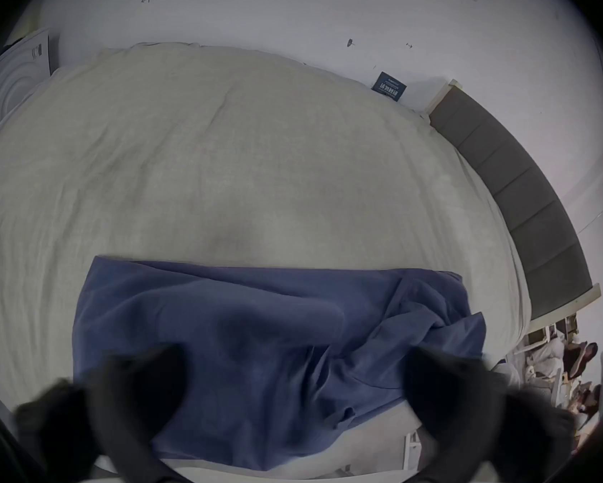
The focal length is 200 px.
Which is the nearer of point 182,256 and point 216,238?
point 182,256

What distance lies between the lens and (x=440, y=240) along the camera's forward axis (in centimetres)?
32.5

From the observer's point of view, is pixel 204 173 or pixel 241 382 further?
pixel 204 173

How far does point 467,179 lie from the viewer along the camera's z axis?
58.3cm

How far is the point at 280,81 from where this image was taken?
0.413m

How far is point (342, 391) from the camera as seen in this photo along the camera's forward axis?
0.447ft

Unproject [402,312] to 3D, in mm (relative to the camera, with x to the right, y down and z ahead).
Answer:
(107, 75, 191)

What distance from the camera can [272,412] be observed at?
0.380 ft

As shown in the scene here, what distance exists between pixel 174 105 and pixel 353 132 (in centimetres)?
34.6

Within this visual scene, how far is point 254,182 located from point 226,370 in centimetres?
19.2

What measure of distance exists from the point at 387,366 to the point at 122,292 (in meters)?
0.222

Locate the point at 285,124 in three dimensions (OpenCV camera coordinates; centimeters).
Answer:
(-2.6, -19.5, 30.5)

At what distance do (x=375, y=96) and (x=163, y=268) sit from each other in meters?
0.924

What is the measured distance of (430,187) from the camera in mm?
403

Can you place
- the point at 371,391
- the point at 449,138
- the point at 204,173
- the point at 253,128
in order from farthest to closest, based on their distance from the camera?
1. the point at 449,138
2. the point at 253,128
3. the point at 204,173
4. the point at 371,391

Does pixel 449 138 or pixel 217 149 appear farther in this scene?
pixel 449 138

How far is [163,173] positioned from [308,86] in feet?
1.523

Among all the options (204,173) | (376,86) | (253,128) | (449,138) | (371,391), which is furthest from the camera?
(376,86)

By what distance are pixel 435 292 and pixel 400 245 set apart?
8.7 centimetres

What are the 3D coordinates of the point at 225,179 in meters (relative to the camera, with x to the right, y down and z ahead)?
(-0.085, -0.069, 0.212)

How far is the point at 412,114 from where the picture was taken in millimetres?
807

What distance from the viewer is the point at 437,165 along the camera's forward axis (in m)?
0.501

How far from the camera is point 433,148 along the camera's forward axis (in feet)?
1.920
